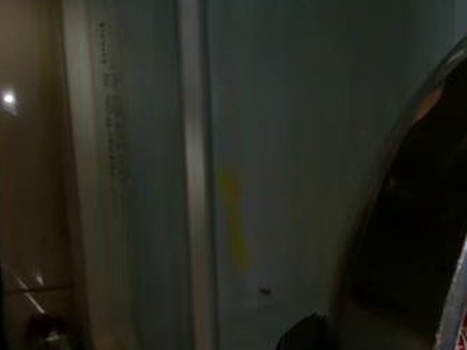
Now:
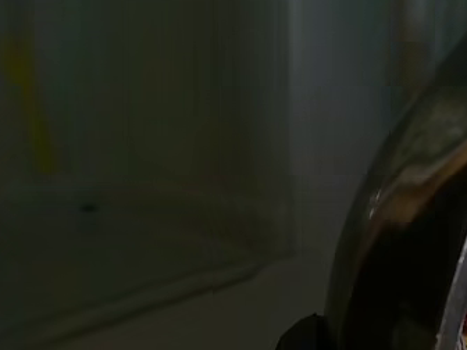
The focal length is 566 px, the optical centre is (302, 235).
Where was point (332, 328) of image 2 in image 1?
on the gripper
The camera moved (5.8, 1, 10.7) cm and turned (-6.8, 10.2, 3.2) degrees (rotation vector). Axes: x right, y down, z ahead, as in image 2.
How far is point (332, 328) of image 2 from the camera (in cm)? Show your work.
Match in image 1: it moves with the camera, so can't triangulate
Estimated depth ≈ 8.2 cm
